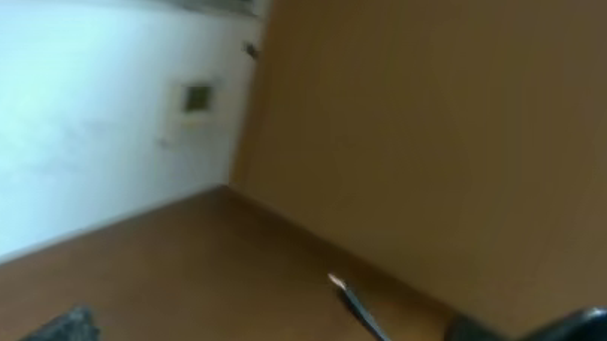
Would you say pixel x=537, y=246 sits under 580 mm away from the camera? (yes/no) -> No
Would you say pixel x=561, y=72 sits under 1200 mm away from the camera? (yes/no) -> Yes
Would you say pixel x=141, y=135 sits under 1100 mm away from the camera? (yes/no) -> Yes
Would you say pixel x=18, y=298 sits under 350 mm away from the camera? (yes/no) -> No
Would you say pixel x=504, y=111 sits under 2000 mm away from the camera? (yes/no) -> Yes
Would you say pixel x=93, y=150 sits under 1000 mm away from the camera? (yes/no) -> Yes
